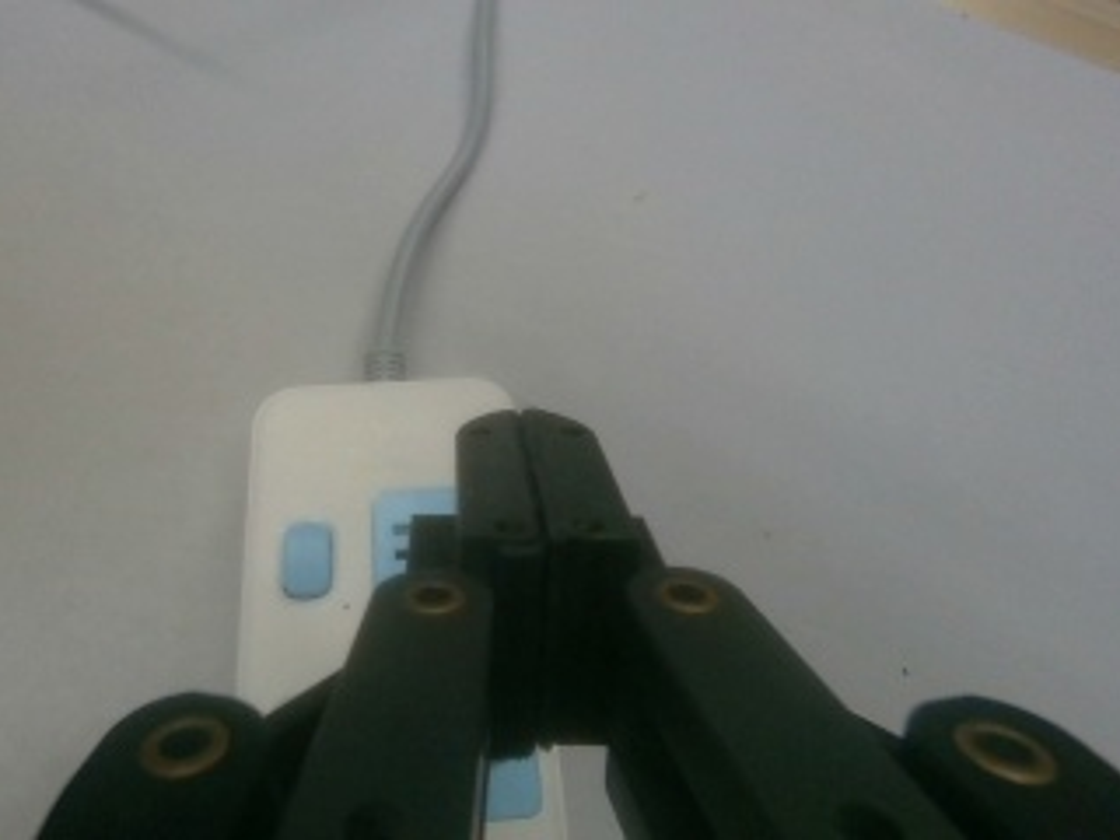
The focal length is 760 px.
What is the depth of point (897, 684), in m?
0.199
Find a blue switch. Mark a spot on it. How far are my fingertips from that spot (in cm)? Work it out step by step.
Where the fingertips would meet: at (510, 463), depth ~ 11.2 cm
Blue switch: at (309, 533), depth ~ 18.4 cm
Ahead = object depth - fingertip depth = 18.4 - 11.2 = 7.2 cm
Right of the fingertips ~ -4.3 cm
Down from the fingertips ~ 2.1 cm
Straight-line distance = sqrt(ahead**2 + right**2 + down**2) = sqrt(7.2**2 + (-4.3)**2 + 2.1**2) = 8.6 cm
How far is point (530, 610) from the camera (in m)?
0.077
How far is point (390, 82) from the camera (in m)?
0.308
